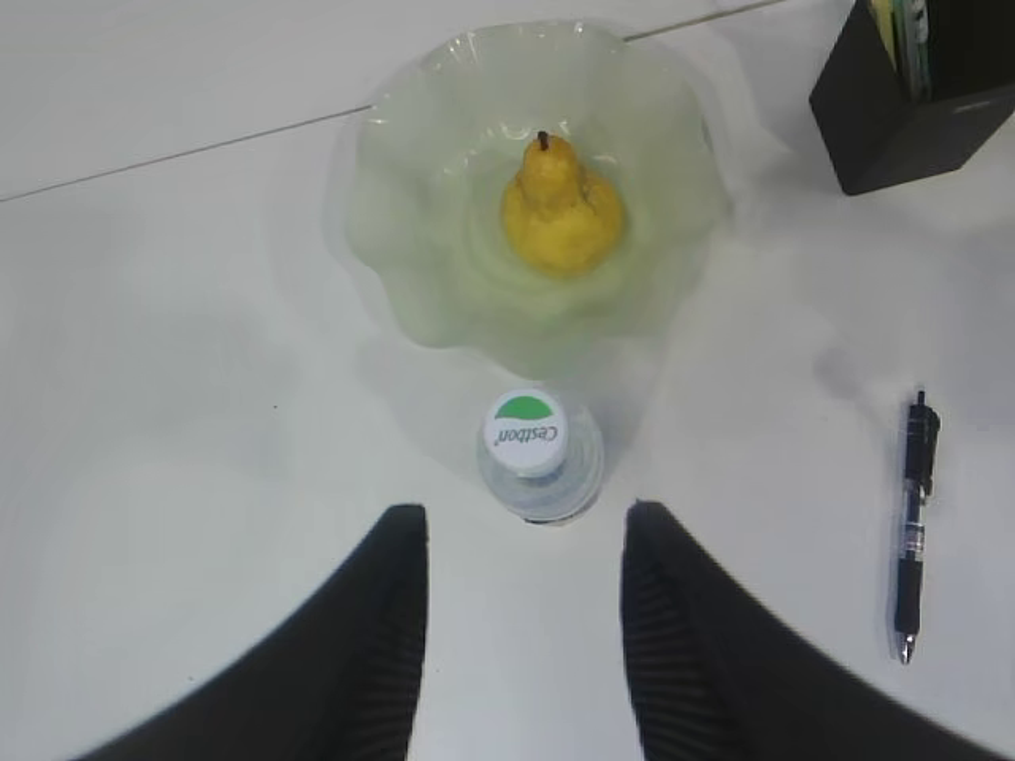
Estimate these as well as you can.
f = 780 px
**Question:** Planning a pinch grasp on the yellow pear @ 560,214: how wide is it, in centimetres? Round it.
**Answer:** 7 centimetres

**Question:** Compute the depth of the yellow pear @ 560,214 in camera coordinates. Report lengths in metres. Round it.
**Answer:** 0.43 metres

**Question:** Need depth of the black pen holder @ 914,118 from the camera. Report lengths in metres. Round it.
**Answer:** 0.40 metres

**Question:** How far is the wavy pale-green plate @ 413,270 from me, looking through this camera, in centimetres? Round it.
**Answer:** 46 centimetres

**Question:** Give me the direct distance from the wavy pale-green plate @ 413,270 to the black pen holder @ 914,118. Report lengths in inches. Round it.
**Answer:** 11 inches

